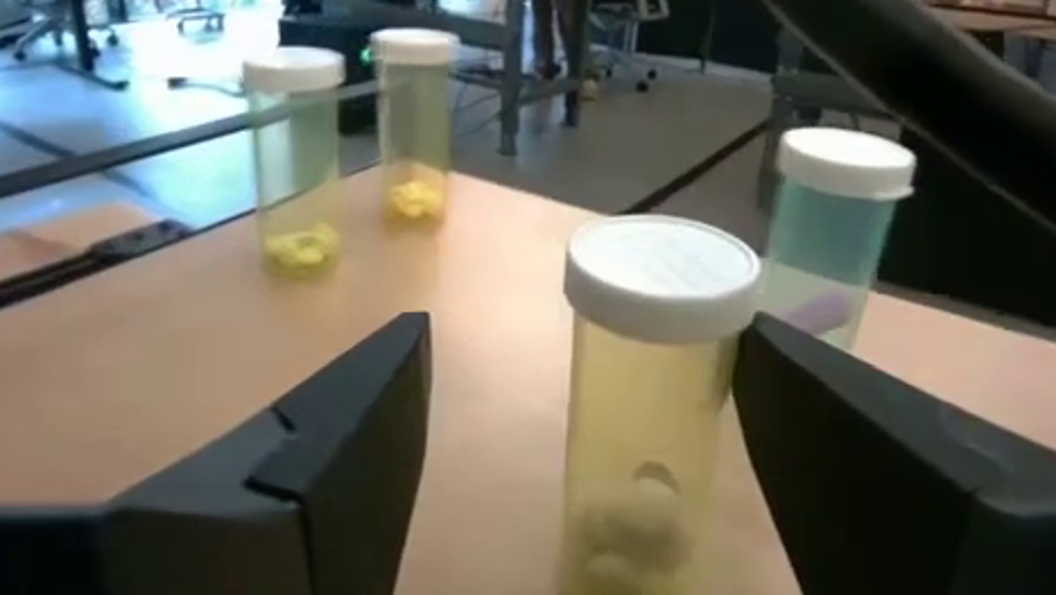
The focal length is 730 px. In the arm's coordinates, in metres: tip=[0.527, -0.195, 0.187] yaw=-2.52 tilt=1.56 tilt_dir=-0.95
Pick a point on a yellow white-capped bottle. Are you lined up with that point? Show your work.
Yellow white-capped bottle: pixel (652, 417)
Spot straight below the gripper: (600, 349)
Error right in the image: about 0.007 m
Error up in the image: about -0.009 m
Image right, in the arm's axes = (cos(yaw), sin(yaw)) = (cos(-2.52), sin(-2.52)) = (-0.813, -0.582)
Image up, in the arm's axes = (-sin(yaw), cos(yaw)) = (0.582, -0.813)
Move = error right * image right + error up * image up = 0.007 * (-0.813, -0.582) + (-0.009) * (0.582, -0.813) = (-0.011, 0.003) m
New position = tip + move = (0.527, -0.195) + (-0.011, 0.003) = (0.516, -0.192) m
Distance to move = sqrt((-0.011)^2 + 0.003^2) = 0.011 m
Lined up (within 0.02 m)? 0.011 < 0.02, so yes
